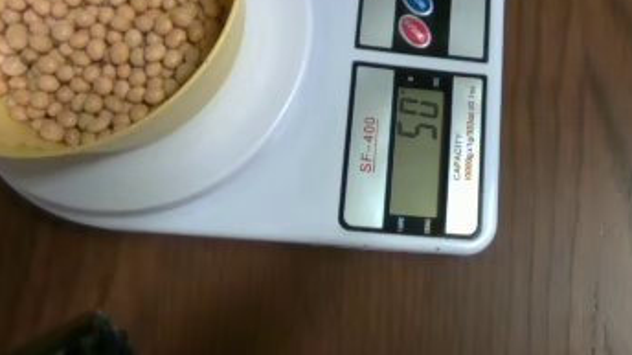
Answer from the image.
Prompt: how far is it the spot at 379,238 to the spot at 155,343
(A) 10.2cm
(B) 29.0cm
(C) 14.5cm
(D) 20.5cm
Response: A

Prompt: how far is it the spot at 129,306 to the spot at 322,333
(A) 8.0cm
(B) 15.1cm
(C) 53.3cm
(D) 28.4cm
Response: A

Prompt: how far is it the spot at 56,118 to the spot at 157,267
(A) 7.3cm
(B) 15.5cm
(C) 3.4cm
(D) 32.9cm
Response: A

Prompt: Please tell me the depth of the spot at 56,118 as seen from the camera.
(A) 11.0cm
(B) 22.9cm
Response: B

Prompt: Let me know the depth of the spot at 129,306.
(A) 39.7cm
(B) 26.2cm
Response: B

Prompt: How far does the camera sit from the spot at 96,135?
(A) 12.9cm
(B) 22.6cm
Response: B

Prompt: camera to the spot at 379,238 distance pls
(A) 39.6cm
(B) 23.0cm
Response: B

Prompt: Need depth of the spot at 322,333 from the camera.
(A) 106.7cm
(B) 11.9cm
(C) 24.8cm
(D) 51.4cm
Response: C

